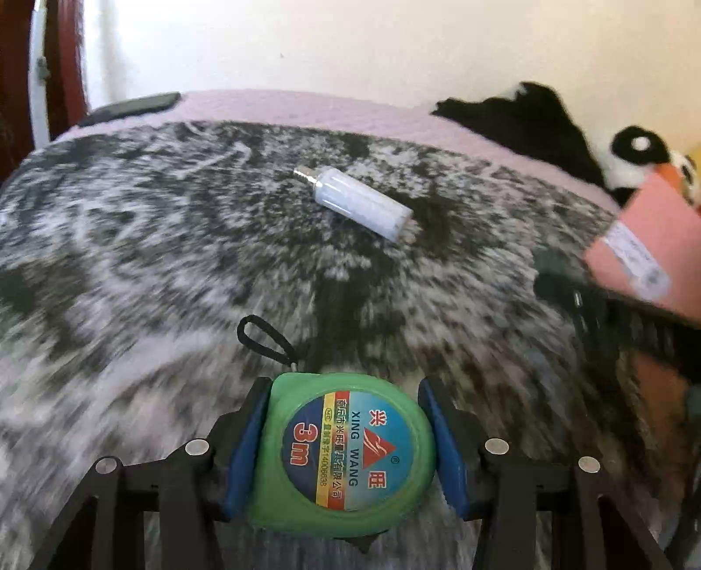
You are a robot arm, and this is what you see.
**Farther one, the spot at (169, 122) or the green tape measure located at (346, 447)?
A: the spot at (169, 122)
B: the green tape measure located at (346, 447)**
A

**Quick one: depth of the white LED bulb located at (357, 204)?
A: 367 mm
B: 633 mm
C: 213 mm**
C

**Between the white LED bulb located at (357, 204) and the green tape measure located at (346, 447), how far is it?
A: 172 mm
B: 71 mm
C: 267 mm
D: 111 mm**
A

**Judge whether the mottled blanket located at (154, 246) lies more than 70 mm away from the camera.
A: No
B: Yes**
B

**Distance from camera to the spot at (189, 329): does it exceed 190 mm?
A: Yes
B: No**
B

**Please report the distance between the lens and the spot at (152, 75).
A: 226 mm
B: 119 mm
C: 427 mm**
C

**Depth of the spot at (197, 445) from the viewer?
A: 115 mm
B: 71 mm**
B

